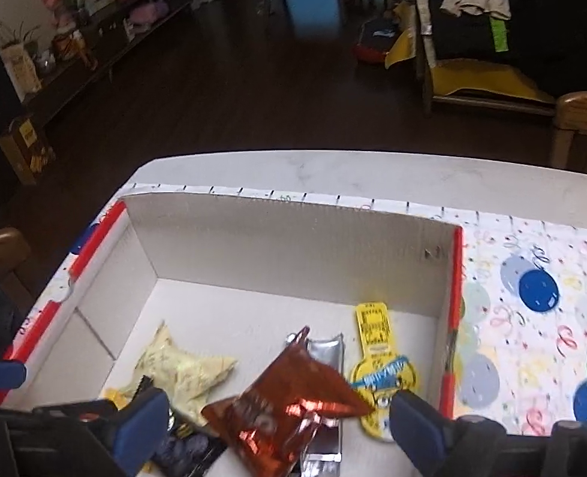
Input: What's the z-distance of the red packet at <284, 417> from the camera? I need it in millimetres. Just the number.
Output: 249
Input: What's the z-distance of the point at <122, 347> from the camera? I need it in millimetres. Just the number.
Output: 383
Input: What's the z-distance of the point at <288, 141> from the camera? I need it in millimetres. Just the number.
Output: 1940
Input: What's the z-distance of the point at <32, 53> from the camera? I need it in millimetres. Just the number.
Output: 2272
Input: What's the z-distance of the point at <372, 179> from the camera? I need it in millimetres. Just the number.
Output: 514
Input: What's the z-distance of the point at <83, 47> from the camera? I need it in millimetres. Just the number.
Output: 2520
